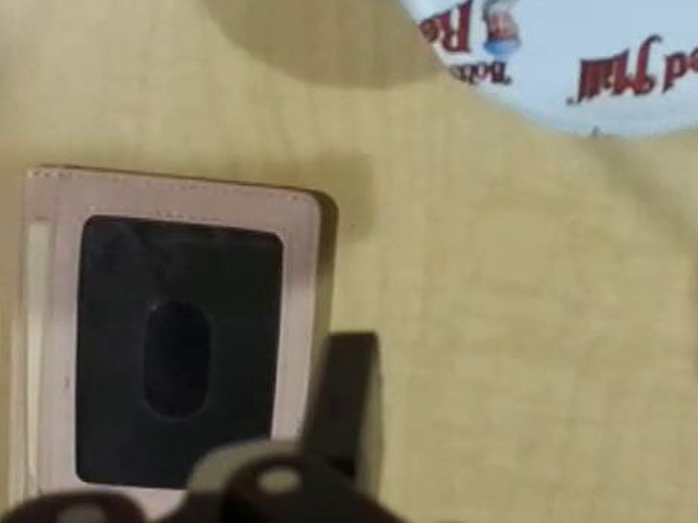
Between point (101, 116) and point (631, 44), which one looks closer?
point (631, 44)

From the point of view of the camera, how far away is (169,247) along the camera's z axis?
30.0cm

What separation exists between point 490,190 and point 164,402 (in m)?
0.105

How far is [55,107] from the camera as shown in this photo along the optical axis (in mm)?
300

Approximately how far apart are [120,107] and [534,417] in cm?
14.0

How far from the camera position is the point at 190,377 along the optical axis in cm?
30.8

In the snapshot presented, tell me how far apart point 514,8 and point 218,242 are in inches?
4.90

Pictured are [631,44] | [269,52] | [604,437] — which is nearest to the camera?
[631,44]

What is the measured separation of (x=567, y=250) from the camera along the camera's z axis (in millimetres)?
298

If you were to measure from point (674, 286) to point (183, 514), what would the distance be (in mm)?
208

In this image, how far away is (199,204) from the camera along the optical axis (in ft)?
0.981

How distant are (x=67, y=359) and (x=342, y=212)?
84 millimetres

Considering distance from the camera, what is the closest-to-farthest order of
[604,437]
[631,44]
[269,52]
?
[631,44] < [269,52] < [604,437]

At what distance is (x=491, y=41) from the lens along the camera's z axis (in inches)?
7.97

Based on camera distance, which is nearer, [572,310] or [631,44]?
[631,44]

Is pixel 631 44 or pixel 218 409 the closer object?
pixel 631 44

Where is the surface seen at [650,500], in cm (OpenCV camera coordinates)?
(8.7, 7.0, 31.6)

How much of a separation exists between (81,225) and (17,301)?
3.0cm

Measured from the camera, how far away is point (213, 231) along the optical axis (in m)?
0.299

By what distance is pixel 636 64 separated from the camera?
0.659ft

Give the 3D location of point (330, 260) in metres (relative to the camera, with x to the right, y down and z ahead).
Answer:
(-0.004, 0.000, 0.304)

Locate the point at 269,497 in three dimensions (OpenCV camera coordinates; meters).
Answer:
(-0.008, 0.024, 0.113)

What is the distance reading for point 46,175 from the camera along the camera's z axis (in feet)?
0.988
